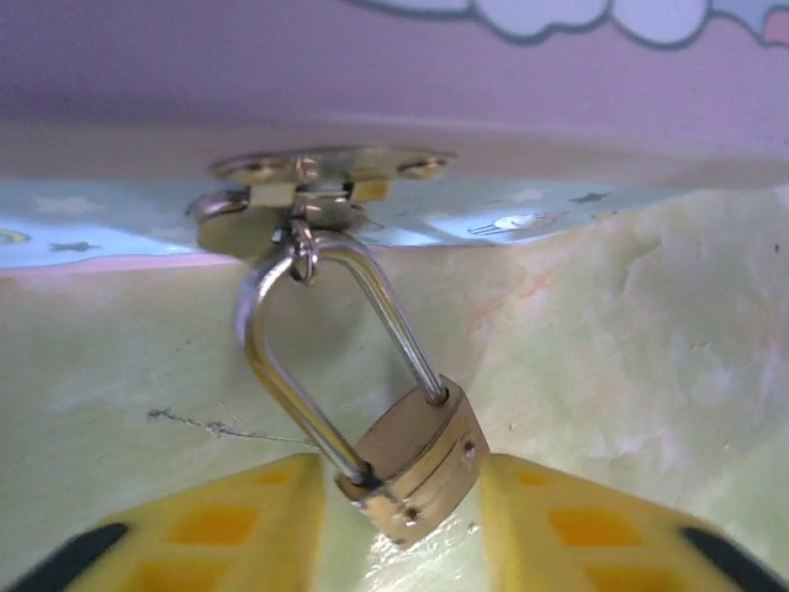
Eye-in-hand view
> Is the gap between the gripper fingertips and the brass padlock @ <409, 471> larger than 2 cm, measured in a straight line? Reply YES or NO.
NO.
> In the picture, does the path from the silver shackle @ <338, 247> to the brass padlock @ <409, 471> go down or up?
down
